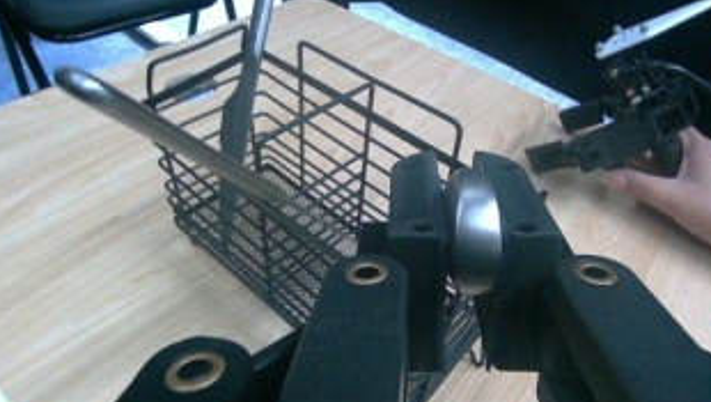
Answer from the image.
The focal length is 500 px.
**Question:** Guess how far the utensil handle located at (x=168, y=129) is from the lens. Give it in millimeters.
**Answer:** 152 mm

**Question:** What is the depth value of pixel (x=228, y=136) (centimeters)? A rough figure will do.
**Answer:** 31 cm

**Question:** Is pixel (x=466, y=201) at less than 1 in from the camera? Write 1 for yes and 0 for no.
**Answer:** 0

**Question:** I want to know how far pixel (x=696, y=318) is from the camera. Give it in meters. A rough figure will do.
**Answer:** 0.33 m

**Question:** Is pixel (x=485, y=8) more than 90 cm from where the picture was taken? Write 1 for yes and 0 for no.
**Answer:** 1

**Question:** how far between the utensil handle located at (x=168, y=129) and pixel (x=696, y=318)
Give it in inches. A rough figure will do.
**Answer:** 14 in

